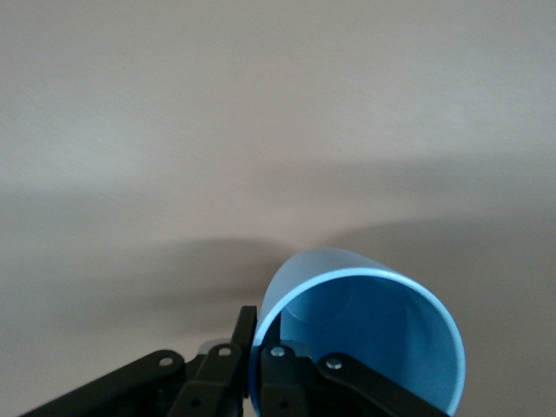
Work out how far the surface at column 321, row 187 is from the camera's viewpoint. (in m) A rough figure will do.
0.26 meters from the camera.
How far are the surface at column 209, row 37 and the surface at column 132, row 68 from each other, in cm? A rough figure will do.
About 6 centimeters.
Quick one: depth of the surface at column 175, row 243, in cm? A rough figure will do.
26 centimeters or so.
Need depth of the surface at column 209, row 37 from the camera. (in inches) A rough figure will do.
It's 9 inches away.
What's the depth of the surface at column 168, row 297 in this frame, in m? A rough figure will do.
Approximately 0.27 meters.
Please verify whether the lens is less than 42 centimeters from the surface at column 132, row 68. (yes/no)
yes
